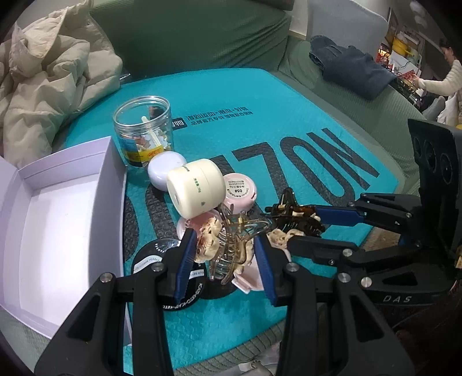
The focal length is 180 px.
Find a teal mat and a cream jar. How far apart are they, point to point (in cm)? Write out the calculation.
Teal mat: pixel (260, 121), depth ≈ 33.1 cm
Cream jar: pixel (196, 188), depth ≈ 15.3 cm
Gap in the image plane ≈ 15.8 cm
Depth gap = 33.1 - 15.3 = 17.8 cm
Straight-line distance = √(gap in the image plane² + depth gap²) = √(15.8² + 17.8²) = 23.8 cm
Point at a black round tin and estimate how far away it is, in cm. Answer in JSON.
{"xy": [145, 252], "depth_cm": 13.4}
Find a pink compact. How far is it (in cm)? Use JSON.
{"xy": [241, 191], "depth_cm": 20.1}
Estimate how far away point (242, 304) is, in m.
0.141
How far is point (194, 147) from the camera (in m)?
0.265
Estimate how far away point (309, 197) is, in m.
0.231
